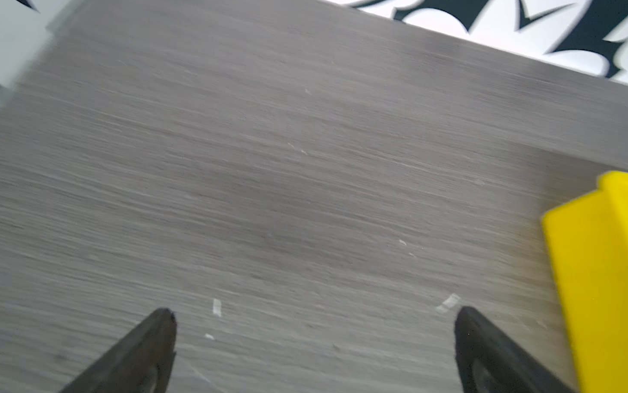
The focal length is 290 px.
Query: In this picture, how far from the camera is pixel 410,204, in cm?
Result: 29.4 cm, roughly.
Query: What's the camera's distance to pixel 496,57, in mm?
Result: Its depth is about 437 mm.
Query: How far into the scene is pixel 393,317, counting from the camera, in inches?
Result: Depth: 9.7 in.
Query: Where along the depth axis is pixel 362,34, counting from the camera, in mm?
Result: The depth is 400 mm.
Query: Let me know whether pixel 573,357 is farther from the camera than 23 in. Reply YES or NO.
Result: NO.
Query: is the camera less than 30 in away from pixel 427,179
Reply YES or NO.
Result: YES.
